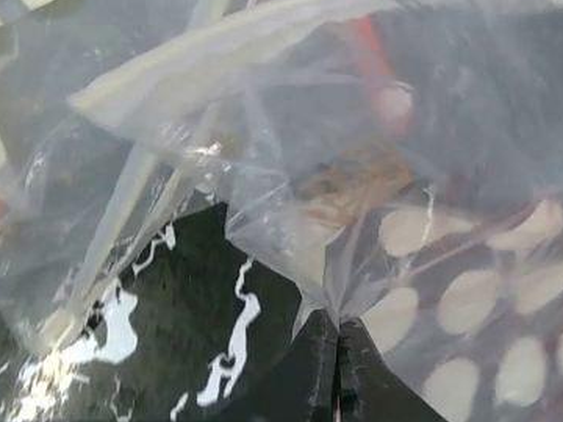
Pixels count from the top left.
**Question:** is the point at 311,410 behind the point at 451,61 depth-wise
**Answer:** No.

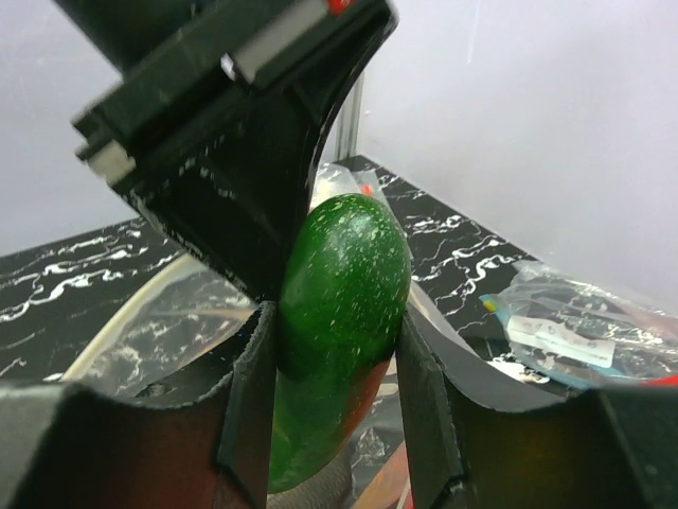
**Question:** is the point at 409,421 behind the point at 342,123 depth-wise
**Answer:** No.

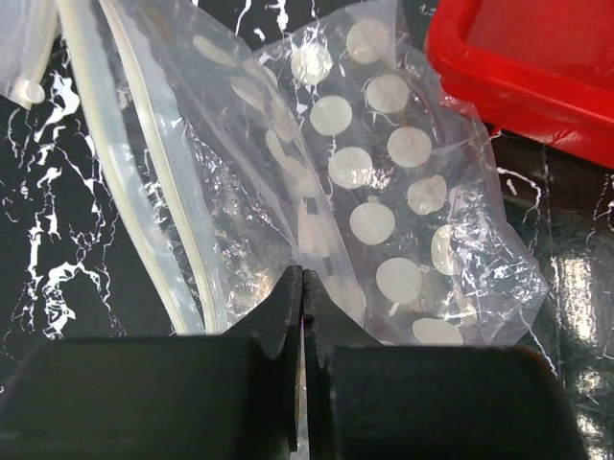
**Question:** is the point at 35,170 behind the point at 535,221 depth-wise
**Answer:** Yes.

